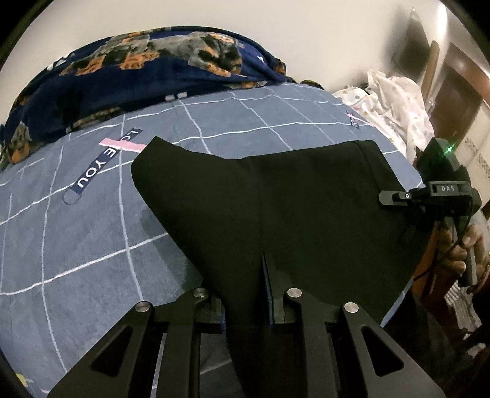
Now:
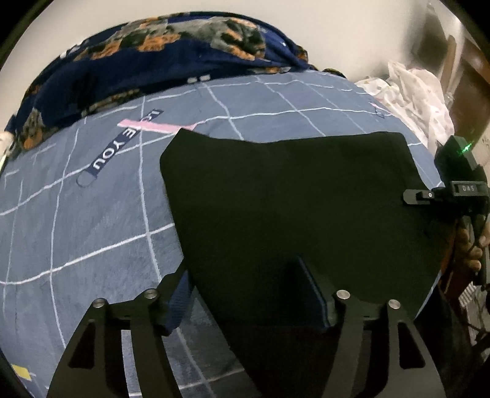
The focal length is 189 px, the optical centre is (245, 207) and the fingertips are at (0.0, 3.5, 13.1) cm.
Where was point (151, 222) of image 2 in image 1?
[130, 238]
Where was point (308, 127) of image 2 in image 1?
[278, 143]
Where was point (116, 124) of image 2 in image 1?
[98, 142]
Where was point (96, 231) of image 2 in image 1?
[82, 246]
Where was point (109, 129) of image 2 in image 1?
[91, 147]
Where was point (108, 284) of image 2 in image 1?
[94, 294]
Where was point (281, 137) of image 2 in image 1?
[252, 153]
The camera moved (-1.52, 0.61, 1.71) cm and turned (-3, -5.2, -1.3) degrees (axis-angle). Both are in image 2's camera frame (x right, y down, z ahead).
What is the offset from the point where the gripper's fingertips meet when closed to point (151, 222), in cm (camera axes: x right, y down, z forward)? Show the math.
Same point in image 1: (130, 238)
Lens distortion: too large to triangulate
Estimated depth ≈ 14.5 cm
Right of the camera ≈ -7.9 cm
Down from the camera ≈ 1.3 cm
From the fingertips = (right, down, depth) − fingertips = (-7.9, 1.3, 14.5) − (0.0, 3.5, 13.1) = (-7.9, -2.2, 1.4) cm
Between the fingers? no
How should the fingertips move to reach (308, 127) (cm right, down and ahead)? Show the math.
Same point in image 1: (278, 143)
Lens distortion: too large to triangulate
Estimated depth ≈ 25.0 cm
Right of the camera ≈ 9.2 cm
Down from the camera ≈ -11.9 cm
From the fingertips = (right, down, depth) − fingertips = (9.2, -11.9, 25.0) − (0.0, 3.5, 13.1) = (9.2, -15.4, 11.9) cm
Between the fingers? no
